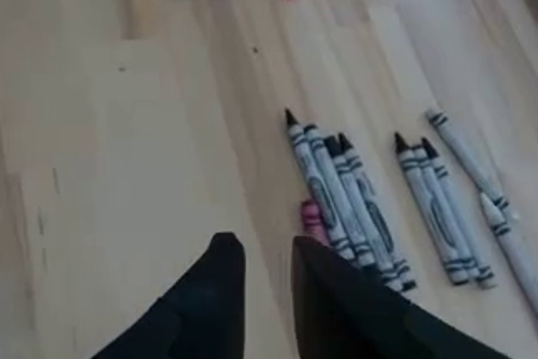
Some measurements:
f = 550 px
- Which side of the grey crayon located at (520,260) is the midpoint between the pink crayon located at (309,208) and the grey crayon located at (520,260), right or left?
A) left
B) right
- A) left
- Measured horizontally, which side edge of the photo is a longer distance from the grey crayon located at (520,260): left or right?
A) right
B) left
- B) left
